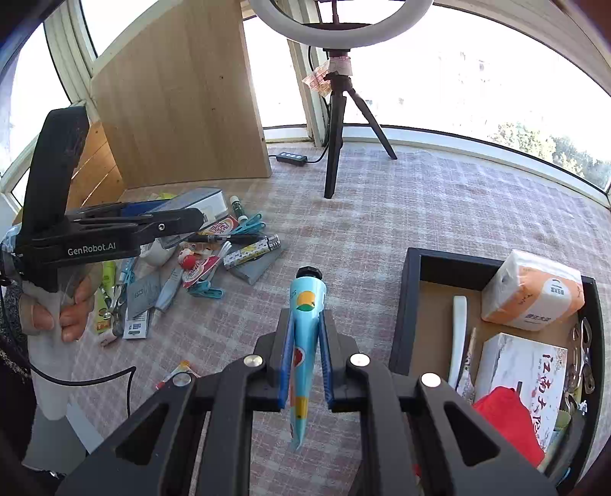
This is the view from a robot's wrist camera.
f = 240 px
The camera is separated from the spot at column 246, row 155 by 38.9cm.
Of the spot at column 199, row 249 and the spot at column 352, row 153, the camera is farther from the spot at column 352, row 153.
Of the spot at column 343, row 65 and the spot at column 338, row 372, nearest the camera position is the spot at column 338, row 372.
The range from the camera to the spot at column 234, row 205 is 36.6cm.
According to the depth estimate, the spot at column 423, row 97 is 33.4cm from the camera.
